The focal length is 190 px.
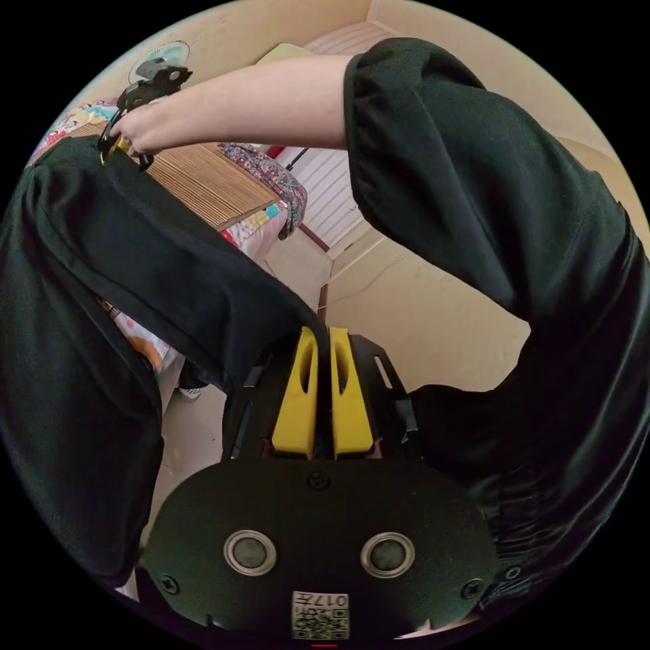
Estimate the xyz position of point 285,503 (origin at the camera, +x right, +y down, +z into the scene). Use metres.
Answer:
(-0.012, 0.048, 0.040)

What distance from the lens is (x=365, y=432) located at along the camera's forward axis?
0.217 ft

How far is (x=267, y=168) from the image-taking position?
0.596 m

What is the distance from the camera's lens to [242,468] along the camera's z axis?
0.155ft

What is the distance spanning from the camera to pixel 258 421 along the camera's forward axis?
6.7cm

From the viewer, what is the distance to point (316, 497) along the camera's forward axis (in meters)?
0.042

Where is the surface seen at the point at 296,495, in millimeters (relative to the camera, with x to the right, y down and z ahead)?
(-9, 46, 42)

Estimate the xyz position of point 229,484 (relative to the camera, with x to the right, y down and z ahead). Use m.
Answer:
(-0.030, 0.046, 0.042)

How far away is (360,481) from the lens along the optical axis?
0.151ft

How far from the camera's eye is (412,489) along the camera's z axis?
43mm

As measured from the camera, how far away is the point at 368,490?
44 mm

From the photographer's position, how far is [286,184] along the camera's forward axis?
0.652 metres
